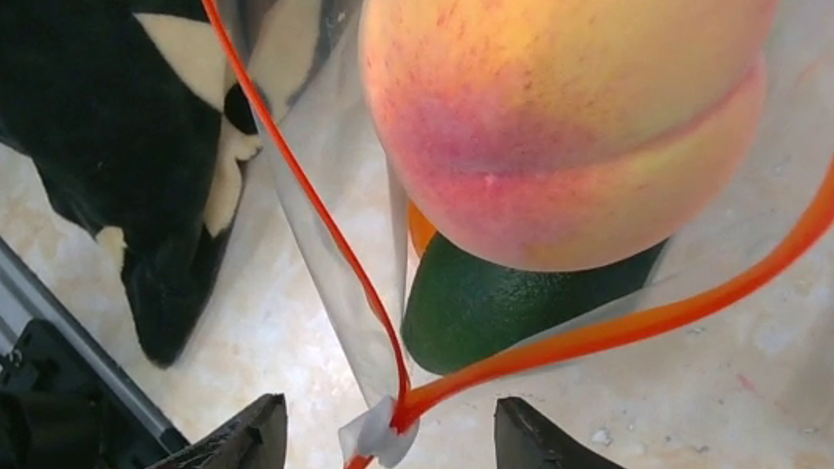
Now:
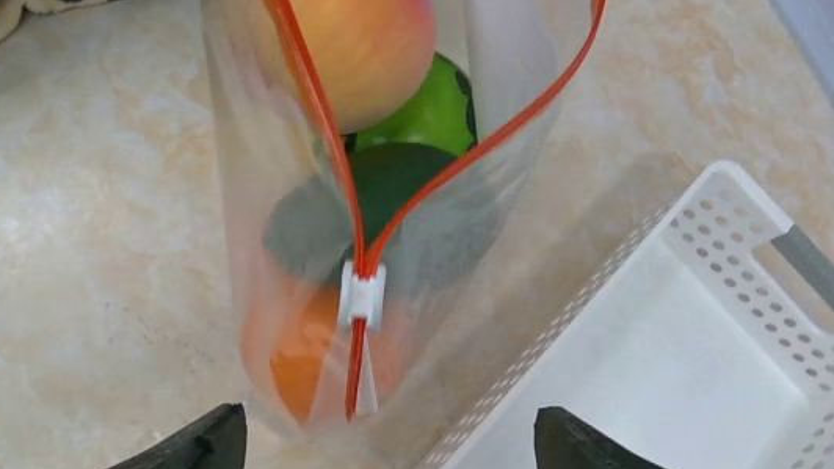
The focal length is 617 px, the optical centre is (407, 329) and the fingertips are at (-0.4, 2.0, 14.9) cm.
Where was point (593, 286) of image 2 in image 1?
out of view
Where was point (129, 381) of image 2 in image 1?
[473, 455]
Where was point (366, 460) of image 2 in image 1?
[794, 447]
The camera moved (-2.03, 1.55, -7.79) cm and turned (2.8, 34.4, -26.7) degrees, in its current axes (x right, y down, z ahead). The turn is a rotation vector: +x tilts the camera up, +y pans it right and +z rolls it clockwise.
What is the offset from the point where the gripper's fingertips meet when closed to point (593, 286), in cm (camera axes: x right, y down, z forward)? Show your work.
In image 1: out of view, so can't triangulate
Depth by eye ≈ 37.9 cm
Right of the camera = (x - centre x) · depth / focal length = (593 - 407) · 37.9 / 617 = 11.4 cm
Down from the camera = (y - centre y) · depth / focal length = (286 - 329) · 37.9 / 617 = -2.6 cm
Offset = (right, down, depth) - fingertips = (11.4, -2.6, 37.9) - (-0.4, 2.0, 14.9) = (11.8, -4.6, 23.0) cm
Between the fingers? no
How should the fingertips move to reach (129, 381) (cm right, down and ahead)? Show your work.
In image 1: (473, 455)
Lens distortion: small
Without the rotation = (473, 455) rotated by (-2.8, -34.4, 26.7) degrees = (-1, 431)
Parallax in x = -1 - 129 = -130 px
Pixels from centre = -1 - 407 = -408 px
Depth = (focal length · move right - pixels from centre · move ahead) / parallax = (617 · (-2.03) - (-408) · (-7.79)) / (-130) = (-1252.51 - 3178.32) / (-130) = -4430.83 / (-130) = 34.1 cm
Right of the camera = (x - centre x) · depth / focal length = (129 - 407) · 34.1 / 617 = -15.4 cm
Down from the camera = (y - centre y) · depth / focal length = (381 - 329) · 34.1 / 617 = 2.9 cm
Offset = (right, down, depth) - fingertips = (-15.4, 2.9, 34.1) - (-0.4, 2.0, 14.9) = (-15.0, 0.9, 19.2) cm
Between the fingers? no
